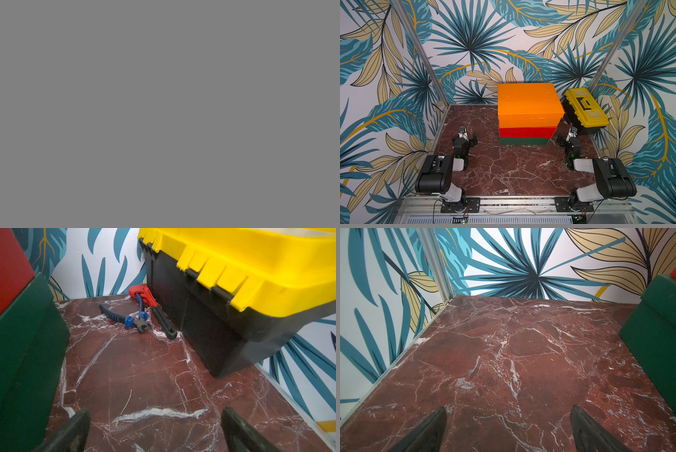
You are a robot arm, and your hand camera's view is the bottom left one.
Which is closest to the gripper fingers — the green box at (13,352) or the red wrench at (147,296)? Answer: The green box
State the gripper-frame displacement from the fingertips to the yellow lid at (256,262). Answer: Right 0.091 meters, up 0.091 meters, forward 0.074 meters
